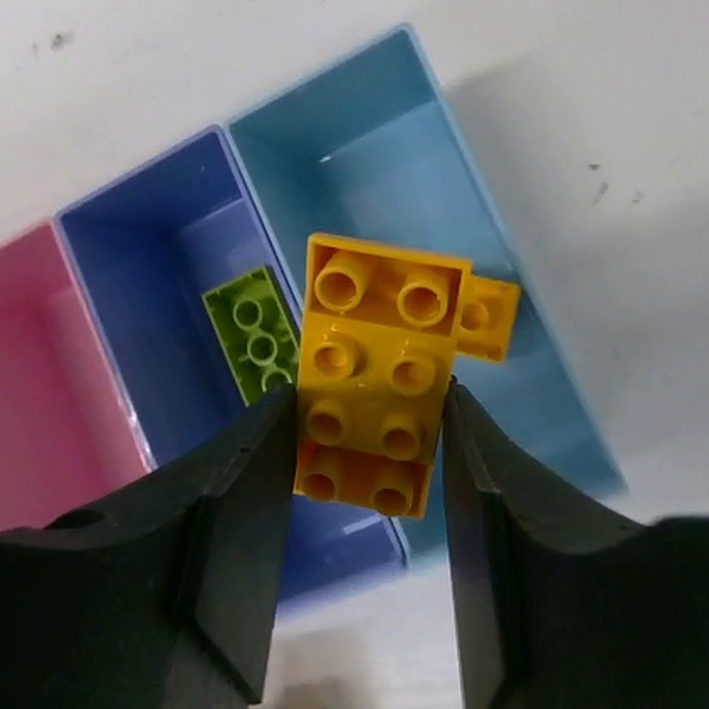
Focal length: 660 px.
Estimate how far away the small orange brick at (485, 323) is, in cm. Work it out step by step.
Actual size ≈ 3.2 cm
Edges: (478, 358), (494, 279)
Size in pixels = sqrt((494 - 478)^2 + (358 - 279)^2) = 81 px
Depth = focal length * actual size / size in pixels = 660 * 3.2 / 81 = 26.1 cm
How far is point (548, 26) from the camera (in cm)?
27.8
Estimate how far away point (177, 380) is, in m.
0.267
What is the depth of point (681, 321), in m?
0.265
